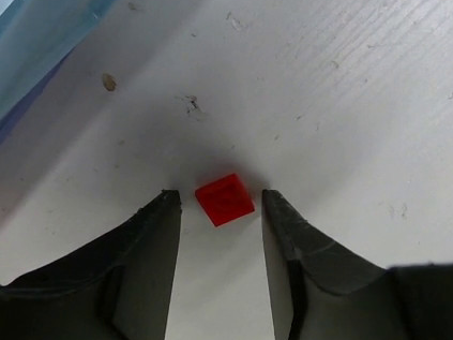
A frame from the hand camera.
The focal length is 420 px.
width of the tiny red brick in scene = 1.7 centimeters
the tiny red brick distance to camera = 14.6 centimeters
